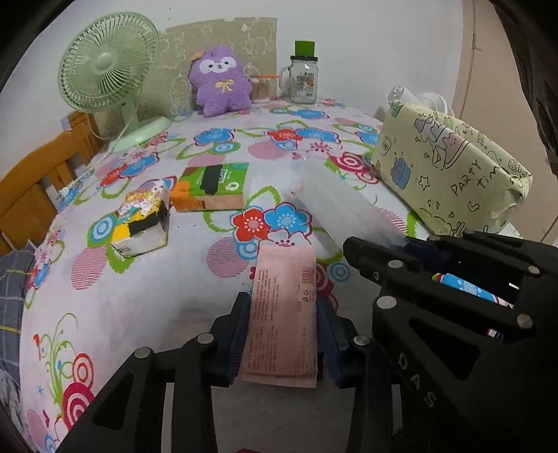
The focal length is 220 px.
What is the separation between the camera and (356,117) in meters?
0.422

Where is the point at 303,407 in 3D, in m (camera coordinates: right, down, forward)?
(0.012, 0.092, 0.094)

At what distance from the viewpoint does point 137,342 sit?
0.373 ft

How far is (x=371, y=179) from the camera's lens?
0.237 meters

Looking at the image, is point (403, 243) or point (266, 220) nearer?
point (403, 243)

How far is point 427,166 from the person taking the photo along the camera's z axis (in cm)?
15.9

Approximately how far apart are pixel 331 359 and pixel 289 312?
1.80 inches

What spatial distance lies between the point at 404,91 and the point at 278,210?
735 millimetres

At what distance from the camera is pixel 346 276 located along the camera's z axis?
0.496ft

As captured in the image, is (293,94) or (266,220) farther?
(293,94)

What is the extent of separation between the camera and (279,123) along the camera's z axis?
0.364m

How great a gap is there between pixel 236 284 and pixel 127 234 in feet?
0.343

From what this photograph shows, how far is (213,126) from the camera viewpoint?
37.0cm

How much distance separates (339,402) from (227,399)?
6.4 centimetres

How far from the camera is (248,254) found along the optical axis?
0.540 ft

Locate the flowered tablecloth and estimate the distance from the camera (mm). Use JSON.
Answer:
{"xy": [140, 296], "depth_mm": 137}

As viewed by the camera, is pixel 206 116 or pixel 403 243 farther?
pixel 206 116

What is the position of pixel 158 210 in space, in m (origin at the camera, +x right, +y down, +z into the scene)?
(-0.109, -0.030, 0.167)
